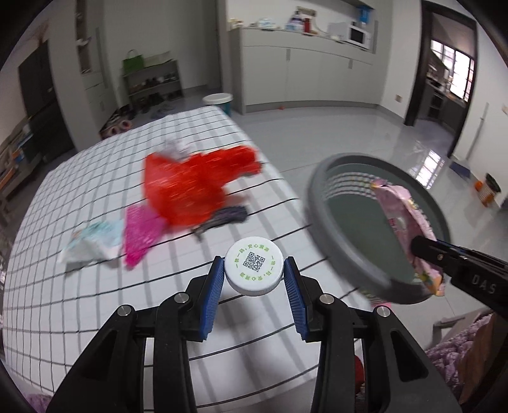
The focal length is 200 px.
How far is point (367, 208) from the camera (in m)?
0.368
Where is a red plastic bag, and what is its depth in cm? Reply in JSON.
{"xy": [186, 192], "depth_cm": 20.8}
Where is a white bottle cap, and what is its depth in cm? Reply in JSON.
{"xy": [254, 261], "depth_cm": 12.0}
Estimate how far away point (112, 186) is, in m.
0.299
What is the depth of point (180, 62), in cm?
205.8
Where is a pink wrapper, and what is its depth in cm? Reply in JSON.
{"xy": [408, 222], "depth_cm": 13.6}
